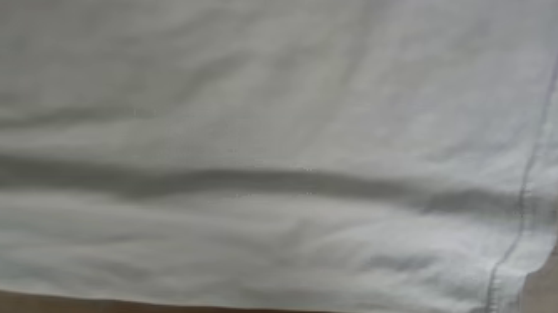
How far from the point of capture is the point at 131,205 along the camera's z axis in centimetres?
32.7

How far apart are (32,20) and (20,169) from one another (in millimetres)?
93

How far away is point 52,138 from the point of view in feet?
1.006

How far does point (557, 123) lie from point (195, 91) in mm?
190

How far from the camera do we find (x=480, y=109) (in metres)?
0.301

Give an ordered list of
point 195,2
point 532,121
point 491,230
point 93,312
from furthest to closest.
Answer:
point 93,312, point 491,230, point 532,121, point 195,2

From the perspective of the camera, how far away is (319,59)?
289mm

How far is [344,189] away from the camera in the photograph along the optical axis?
322 millimetres

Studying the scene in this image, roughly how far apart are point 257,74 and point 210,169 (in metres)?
0.063

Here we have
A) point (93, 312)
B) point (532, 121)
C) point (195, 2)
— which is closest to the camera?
point (195, 2)

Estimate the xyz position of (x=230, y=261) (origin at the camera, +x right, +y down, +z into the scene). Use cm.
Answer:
(-3.2, 6.8, 34.6)

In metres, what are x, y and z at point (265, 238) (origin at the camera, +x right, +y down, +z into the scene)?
(-0.009, 0.051, 0.338)

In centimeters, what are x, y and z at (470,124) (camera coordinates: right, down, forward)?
(9.9, -1.6, 30.5)

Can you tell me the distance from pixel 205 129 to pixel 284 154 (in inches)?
1.84

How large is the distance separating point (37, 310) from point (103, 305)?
51 mm

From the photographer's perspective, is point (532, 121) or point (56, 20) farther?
point (532, 121)

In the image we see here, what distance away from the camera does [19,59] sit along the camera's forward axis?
28.6 centimetres

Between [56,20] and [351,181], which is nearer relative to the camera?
[56,20]

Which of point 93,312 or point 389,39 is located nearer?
point 389,39

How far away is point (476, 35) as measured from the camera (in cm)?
28.4

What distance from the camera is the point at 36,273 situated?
1.154 feet

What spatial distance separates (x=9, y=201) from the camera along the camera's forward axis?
32.6cm

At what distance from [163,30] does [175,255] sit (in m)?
0.144
